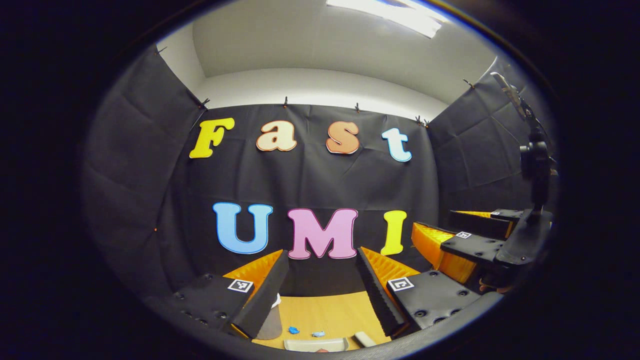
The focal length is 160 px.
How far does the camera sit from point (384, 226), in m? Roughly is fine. Approximately 0.85 m.
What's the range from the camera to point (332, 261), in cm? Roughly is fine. The depth is 80 cm.
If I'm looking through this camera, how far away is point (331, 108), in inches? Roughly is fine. 41 in, roughly.
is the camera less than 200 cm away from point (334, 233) yes
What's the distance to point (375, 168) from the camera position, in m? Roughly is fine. Around 0.94 m.
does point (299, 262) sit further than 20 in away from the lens yes
